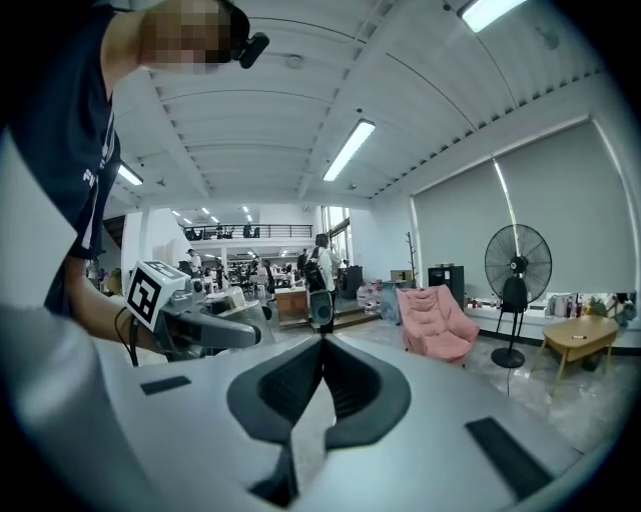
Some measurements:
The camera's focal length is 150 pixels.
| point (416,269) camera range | 9.5 feet |
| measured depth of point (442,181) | 7.4 feet |
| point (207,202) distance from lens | 9.0 feet |
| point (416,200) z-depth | 9.7 feet |
